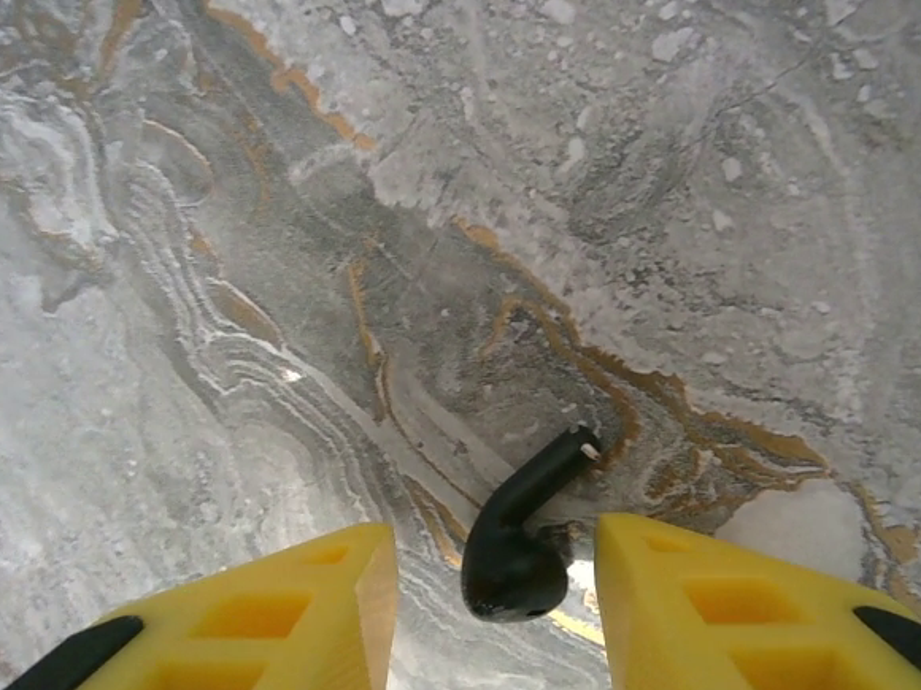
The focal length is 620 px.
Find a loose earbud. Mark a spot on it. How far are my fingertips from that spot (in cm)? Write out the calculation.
Where the fingertips would meet: pixel (495, 546), depth ≈ 9.3 cm
Loose earbud: pixel (510, 565), depth ≈ 9.1 cm
Ahead = object depth − fingertip depth = 9.1 − 9.3 = -0.2 cm
Right of the fingertips ≈ 0.2 cm
Down from the fingertips ≈ 0.2 cm
Total distance = √(ahead² + right² + down²) = √((-0.2)² + 0.2² + 0.2²) = 0.3 cm
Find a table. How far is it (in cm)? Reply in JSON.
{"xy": [296, 168], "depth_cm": 9.8}
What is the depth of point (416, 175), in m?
0.093
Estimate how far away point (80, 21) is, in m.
0.103
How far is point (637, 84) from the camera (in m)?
0.083
